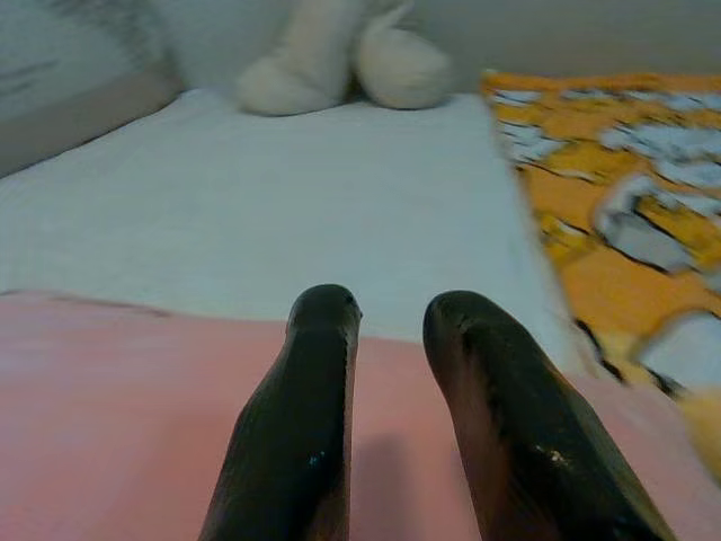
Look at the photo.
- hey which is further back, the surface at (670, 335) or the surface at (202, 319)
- the surface at (202, 319)
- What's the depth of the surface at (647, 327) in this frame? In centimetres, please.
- approx. 34.1 cm
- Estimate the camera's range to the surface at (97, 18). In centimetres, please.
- approx. 94.5 cm
